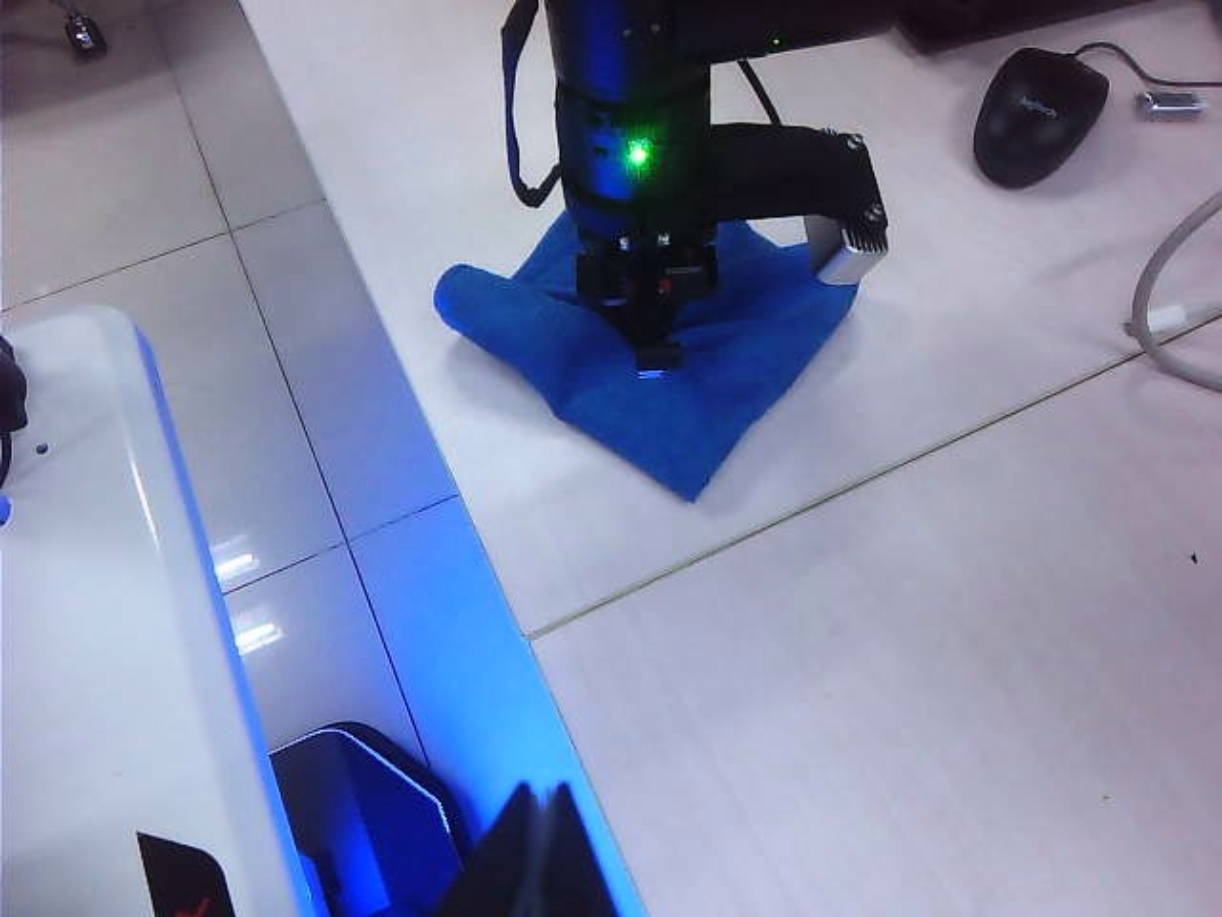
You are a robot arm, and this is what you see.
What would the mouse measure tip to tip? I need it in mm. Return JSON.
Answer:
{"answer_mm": 93}
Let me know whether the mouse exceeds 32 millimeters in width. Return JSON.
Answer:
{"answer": true}
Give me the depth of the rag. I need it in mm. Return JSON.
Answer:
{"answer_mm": 421}
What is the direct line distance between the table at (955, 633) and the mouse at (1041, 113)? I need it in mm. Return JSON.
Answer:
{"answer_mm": 298}
